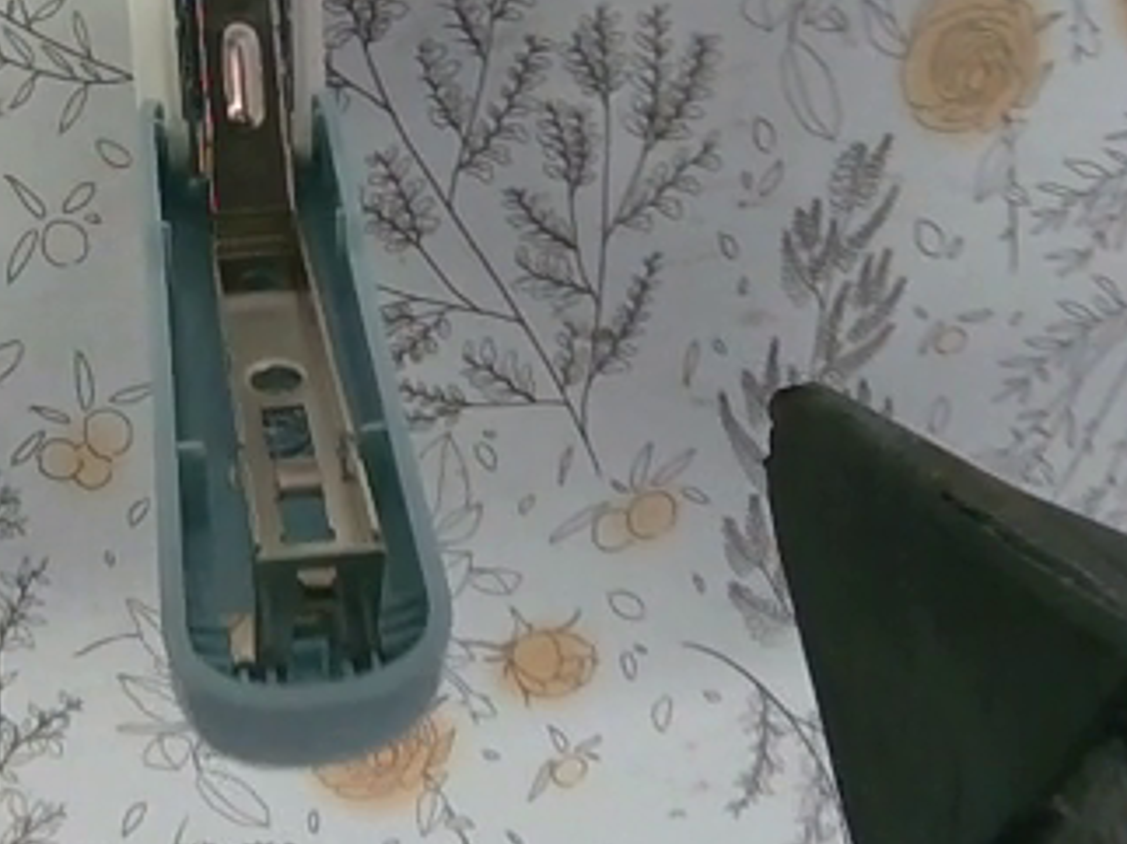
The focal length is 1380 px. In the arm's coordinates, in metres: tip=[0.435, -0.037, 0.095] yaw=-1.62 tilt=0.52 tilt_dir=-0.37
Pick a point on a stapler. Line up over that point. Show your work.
Stapler: pixel (246, 96)
Spot straight below the gripper: (372, 418)
Gap right in the picture ≈ -0.008 m
Gap up in the picture ≈ 0.023 m
Picture right, in the arm's axes = (cos(yaw), sin(yaw)) = (cos(-1.62), sin(-1.62)) = (-0.049, -0.999)
Picture up, in the arm's axes = (-sin(yaw), cos(yaw)) = (0.999, -0.049)
Move = gap right × picture right + gap up × picture up = -0.008 × (-0.049, -0.999) + 0.023 × (0.999, -0.049) = (0.023, 0.007) m
Goal = tip + move = (0.435, -0.037) + (0.023, 0.007) = (0.458, -0.030) m
Distance to move = √(0.023² + 0.007²) = 0.024 m
Lined up to begin with (within 0.02 m)? 0.024 ≥ 0.02, so no
